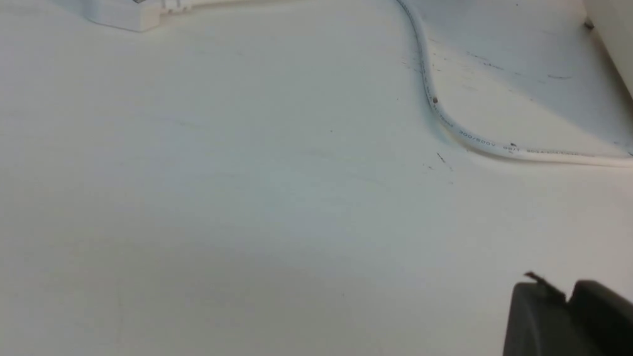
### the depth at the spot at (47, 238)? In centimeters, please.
21.7cm

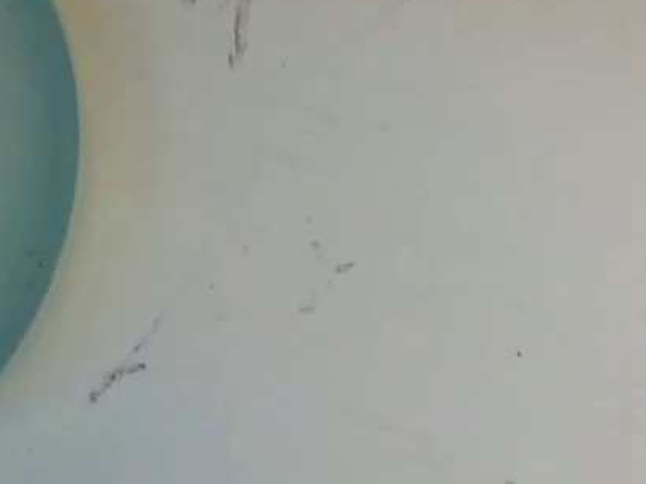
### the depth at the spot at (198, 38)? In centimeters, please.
38.0cm

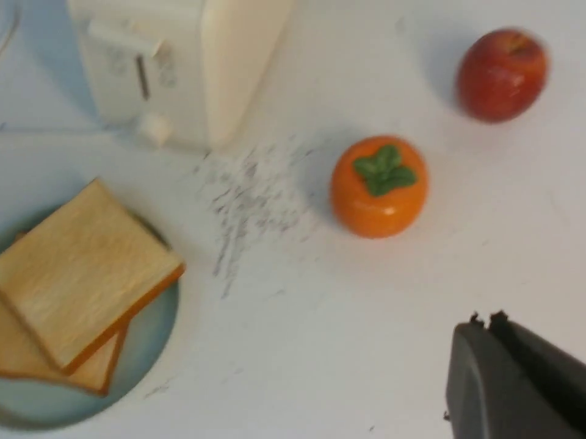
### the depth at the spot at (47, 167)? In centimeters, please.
53.0cm

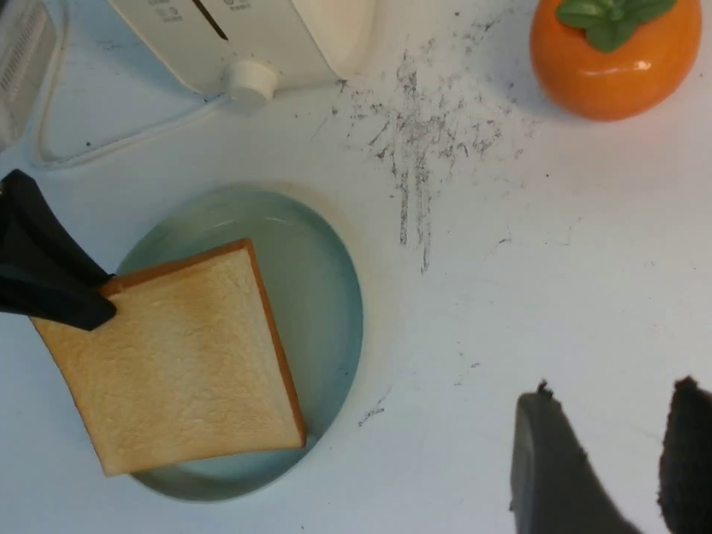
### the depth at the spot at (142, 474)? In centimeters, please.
39.8cm

